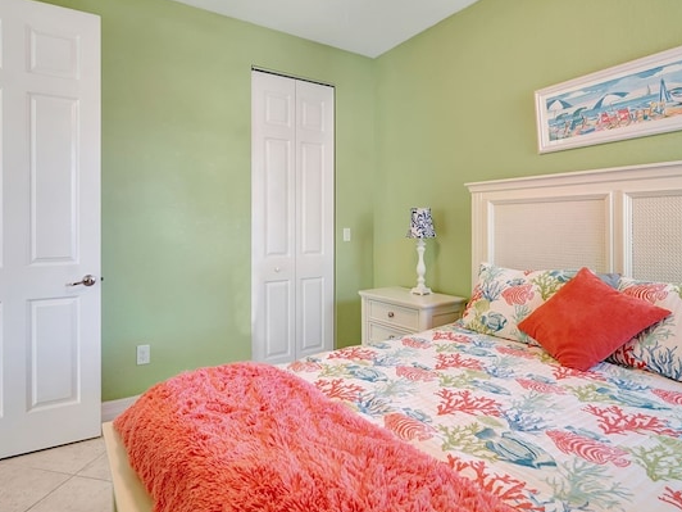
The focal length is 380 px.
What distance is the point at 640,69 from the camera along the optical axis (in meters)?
1.85

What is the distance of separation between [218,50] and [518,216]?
7.50 ft

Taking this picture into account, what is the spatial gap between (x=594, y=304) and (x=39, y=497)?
2497mm

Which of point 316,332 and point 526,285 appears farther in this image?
point 316,332

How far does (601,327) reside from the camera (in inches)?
59.8

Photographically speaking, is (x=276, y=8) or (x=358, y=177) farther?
(x=358, y=177)

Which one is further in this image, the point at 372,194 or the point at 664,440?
the point at 372,194

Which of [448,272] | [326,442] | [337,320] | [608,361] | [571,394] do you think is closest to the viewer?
[326,442]

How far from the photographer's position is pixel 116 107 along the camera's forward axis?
88.5 inches

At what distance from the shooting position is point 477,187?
8.23 feet

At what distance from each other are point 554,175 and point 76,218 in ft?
8.55

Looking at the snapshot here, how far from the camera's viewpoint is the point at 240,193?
2735 millimetres

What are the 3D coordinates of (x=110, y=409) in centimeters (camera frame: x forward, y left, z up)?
(229, 143, -95)

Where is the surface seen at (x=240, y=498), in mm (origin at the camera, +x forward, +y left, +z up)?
(726, 194, -464)

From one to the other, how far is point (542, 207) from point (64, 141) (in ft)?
8.70

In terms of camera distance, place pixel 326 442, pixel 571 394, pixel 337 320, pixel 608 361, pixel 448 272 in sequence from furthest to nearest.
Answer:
pixel 337 320
pixel 448 272
pixel 608 361
pixel 571 394
pixel 326 442

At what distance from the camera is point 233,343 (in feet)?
9.03

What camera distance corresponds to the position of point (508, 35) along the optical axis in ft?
7.87

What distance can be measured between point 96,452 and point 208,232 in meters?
1.42

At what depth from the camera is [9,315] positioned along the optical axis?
1829 millimetres

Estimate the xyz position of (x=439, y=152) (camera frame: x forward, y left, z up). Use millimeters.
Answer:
(2837, -715, 767)

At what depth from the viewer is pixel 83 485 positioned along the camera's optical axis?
171cm

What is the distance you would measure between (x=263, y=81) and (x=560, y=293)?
7.91 ft
